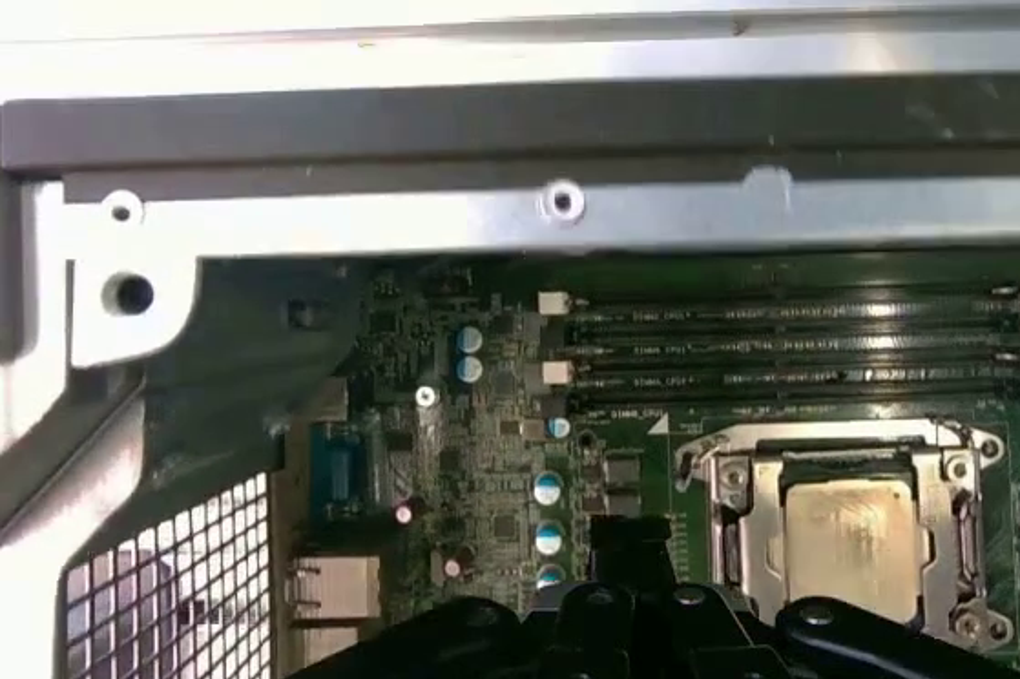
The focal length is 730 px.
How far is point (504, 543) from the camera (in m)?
0.225
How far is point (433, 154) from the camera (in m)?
0.081
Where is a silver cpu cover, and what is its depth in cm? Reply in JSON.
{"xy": [858, 513], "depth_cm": 21.7}
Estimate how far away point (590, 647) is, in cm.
9.7
